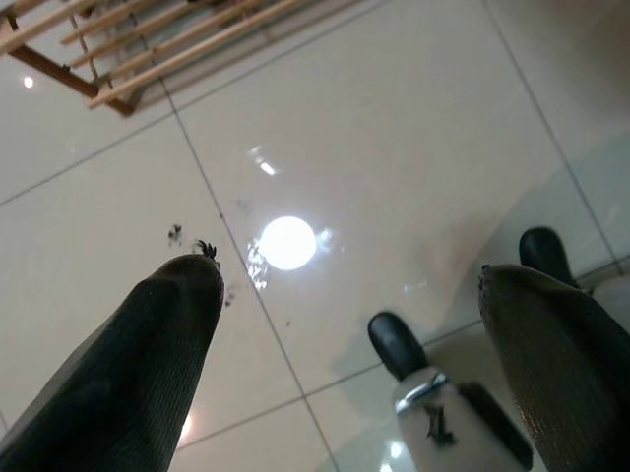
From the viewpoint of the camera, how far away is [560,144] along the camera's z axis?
2.217ft

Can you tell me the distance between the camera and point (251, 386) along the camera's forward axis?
0.712 meters

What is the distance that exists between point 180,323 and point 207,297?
0.014 m

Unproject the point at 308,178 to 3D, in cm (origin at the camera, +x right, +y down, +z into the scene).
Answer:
(-2.1, -10.0, 70.8)

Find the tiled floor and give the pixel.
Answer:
[393, 127]

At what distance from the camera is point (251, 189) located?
0.720m

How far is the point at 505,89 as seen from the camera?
688mm

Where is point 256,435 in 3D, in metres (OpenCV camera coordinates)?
(-0.114, 0.357, 0.713)

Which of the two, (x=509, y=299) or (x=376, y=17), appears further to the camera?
(x=376, y=17)

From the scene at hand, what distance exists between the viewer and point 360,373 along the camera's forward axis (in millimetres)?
691

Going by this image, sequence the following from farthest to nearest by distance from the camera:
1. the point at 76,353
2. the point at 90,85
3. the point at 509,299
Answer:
1. the point at 90,85
2. the point at 509,299
3. the point at 76,353

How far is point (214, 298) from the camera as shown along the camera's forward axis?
0.302 feet

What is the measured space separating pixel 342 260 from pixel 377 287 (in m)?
0.077

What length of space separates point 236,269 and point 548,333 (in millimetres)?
678

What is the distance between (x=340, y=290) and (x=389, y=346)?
125 mm

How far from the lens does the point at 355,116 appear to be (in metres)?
0.699

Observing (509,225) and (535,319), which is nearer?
(535,319)

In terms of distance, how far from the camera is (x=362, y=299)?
0.692 meters
